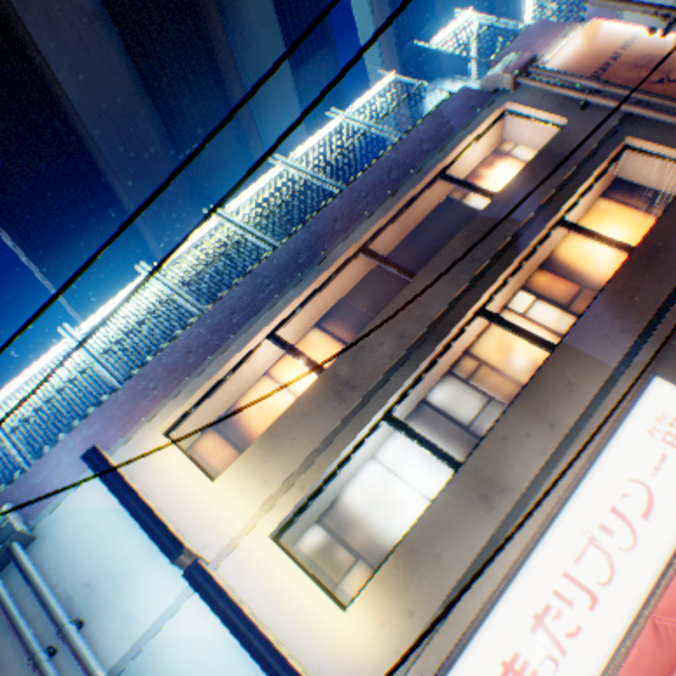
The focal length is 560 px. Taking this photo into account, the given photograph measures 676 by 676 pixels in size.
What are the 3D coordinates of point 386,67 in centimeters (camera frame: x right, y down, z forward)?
(272, -1513, 3134)

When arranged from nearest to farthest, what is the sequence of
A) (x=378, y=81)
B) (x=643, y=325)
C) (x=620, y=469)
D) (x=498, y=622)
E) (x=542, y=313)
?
1. (x=498, y=622)
2. (x=620, y=469)
3. (x=643, y=325)
4. (x=542, y=313)
5. (x=378, y=81)

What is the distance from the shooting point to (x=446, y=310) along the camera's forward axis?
10.6m

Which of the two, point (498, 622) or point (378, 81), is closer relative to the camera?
point (498, 622)

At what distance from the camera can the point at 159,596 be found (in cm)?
839

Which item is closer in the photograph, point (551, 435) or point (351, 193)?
point (551, 435)

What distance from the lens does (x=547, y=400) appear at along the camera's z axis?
9.15 metres

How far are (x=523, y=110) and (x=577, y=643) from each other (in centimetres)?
1157

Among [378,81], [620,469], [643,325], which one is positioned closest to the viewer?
[620,469]

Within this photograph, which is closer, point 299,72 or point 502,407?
point 502,407

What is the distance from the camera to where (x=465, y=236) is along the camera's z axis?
11.6 m

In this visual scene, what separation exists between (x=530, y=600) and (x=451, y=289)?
5517 mm

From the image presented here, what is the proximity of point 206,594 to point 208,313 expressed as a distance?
5.84m

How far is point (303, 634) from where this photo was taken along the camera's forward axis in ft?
25.4

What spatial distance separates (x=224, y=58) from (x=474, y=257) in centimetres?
1709

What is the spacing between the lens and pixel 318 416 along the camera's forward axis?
9.71 meters

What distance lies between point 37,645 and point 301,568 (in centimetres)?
392

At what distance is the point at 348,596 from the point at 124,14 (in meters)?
20.9

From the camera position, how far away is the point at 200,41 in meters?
22.7

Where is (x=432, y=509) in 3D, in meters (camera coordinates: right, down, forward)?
(1.42, 2.58, 8.46)

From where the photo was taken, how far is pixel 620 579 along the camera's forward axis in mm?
7705

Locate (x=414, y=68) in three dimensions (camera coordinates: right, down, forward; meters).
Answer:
(4.39, -15.44, 32.22)

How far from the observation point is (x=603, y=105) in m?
12.8
